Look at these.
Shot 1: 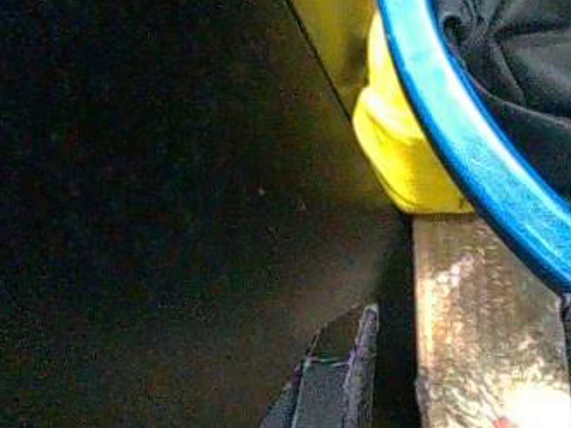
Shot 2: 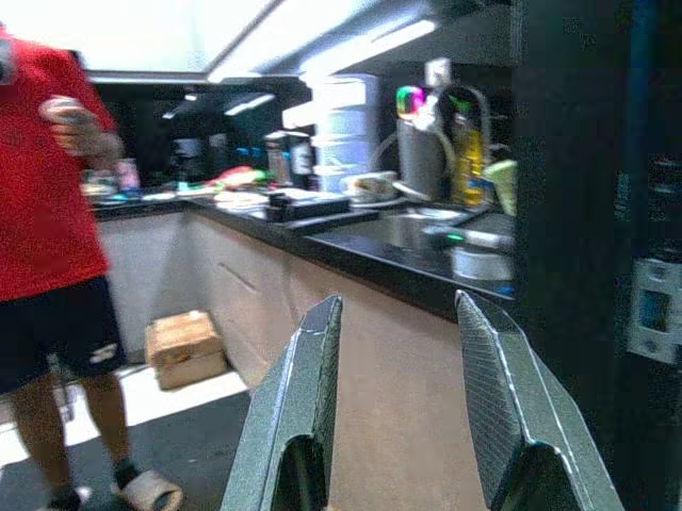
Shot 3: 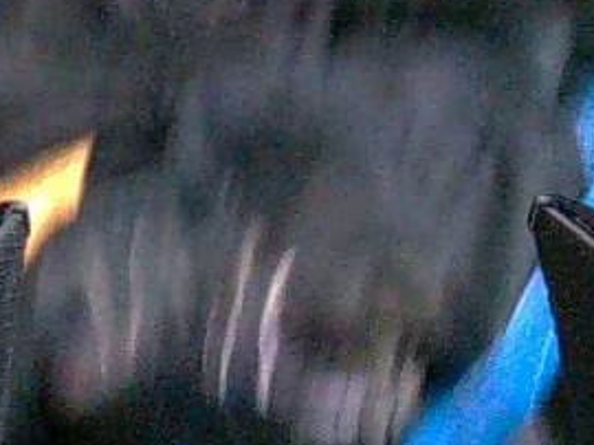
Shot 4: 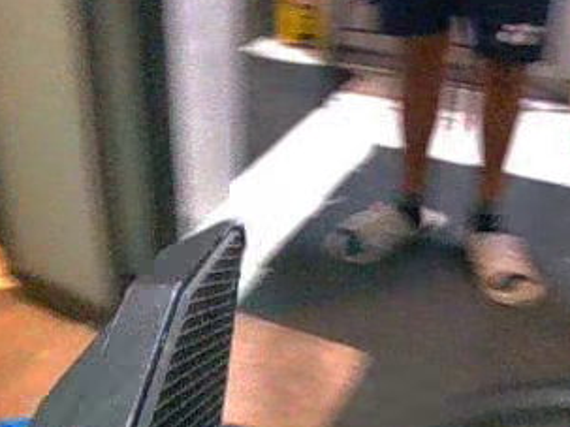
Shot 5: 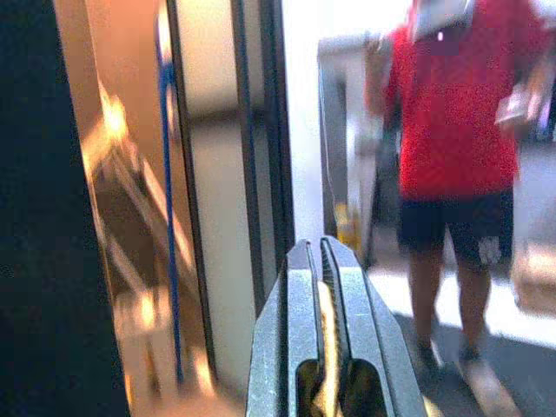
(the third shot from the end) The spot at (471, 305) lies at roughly 18.1 centimeters from the camera.
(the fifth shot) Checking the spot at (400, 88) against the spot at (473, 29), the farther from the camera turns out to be the spot at (400, 88).
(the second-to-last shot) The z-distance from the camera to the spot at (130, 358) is 8.3 centimeters.
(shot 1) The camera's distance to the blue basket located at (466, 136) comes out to 16.5 centimeters.
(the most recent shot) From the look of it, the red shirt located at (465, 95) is 93.0 centimeters from the camera.
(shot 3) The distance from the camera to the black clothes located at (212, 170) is 21.1 centimeters.
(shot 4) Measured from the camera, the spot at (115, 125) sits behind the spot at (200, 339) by 102.5 centimeters.
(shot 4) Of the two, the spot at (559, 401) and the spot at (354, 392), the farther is the spot at (354, 392).
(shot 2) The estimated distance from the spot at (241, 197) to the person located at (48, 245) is 68.9 centimeters.
